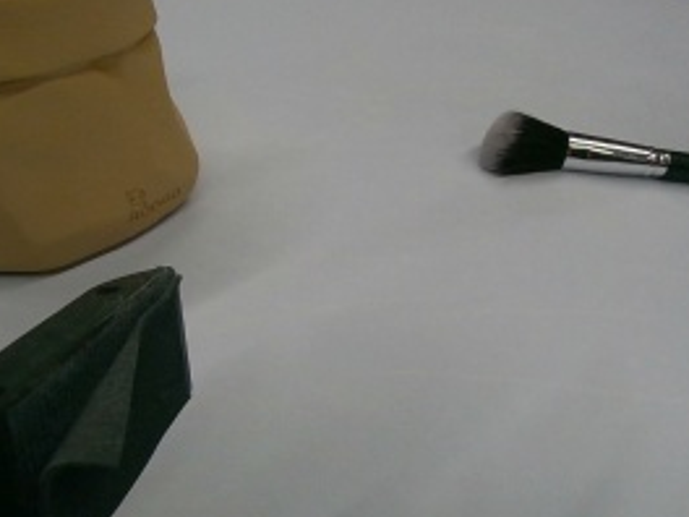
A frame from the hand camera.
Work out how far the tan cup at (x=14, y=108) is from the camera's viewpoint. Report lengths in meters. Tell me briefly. Depth: 0.141 metres.
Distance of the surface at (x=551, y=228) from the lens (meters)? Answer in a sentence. I'd estimate 0.207 metres.
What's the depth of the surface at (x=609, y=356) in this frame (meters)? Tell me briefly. Close to 0.162 metres.
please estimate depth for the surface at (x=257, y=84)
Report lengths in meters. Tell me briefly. Close to 0.275 metres.
